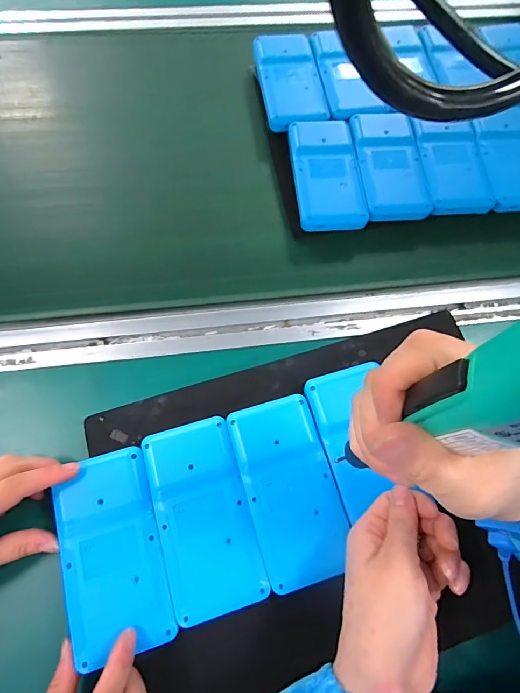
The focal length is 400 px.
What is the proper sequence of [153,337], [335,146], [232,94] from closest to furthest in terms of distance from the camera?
[153,337] < [335,146] < [232,94]

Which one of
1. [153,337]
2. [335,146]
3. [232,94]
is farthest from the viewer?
[232,94]

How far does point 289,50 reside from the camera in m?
0.486

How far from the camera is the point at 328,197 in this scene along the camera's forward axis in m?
0.411

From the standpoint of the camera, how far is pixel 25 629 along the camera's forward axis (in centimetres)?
31.7

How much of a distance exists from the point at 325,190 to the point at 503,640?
16.39 inches

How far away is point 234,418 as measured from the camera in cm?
32.6

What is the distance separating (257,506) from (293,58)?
19.93 inches

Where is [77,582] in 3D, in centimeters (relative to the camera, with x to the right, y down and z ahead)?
(-13.0, 16.8, 28.2)

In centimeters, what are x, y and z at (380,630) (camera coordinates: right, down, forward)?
(6.8, 16.0, 22.4)

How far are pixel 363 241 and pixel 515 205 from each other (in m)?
0.170

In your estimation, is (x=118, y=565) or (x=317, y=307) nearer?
(x=118, y=565)

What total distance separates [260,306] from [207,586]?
0.245 metres

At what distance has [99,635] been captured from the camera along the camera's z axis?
0.895ft

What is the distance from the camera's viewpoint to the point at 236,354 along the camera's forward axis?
0.382 meters

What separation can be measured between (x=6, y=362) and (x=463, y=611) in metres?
0.429

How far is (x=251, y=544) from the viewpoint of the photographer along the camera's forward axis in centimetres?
29.9

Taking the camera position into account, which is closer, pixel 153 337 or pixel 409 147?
pixel 153 337

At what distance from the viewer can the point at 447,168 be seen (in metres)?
0.442

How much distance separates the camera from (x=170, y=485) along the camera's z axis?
30.6 cm

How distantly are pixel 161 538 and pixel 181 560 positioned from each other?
22 millimetres

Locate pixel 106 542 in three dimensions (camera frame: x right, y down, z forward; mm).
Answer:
(-112, 144, 292)
